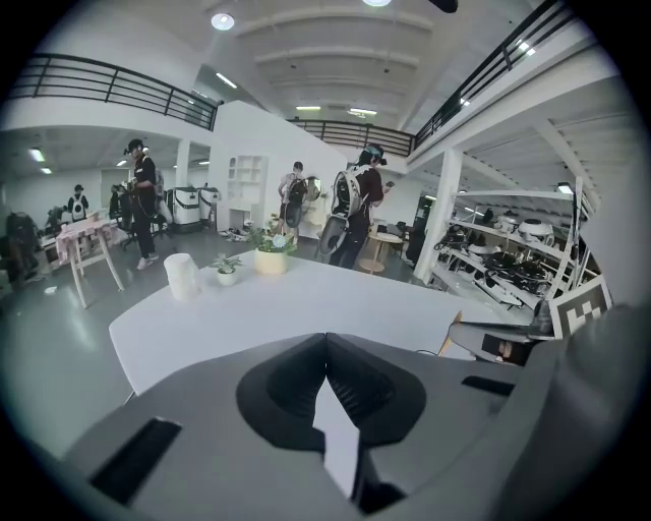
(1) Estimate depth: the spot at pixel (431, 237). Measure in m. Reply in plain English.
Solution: Approximately 3.49 m.
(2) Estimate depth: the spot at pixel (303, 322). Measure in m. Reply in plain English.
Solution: Approximately 0.47 m.
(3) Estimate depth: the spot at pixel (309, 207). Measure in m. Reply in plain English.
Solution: Approximately 5.07 m.
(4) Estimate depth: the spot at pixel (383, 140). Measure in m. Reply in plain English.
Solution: Approximately 6.05 m.
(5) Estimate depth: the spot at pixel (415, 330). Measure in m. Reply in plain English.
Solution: Approximately 0.49 m.
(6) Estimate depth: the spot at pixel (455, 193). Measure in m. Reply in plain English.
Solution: Approximately 2.87 m.
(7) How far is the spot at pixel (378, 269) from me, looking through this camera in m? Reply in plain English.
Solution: The camera is 2.96 m from the spot at pixel (378, 269).
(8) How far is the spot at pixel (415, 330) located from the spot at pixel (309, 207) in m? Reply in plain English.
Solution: Roughly 5.02 m in a straight line.
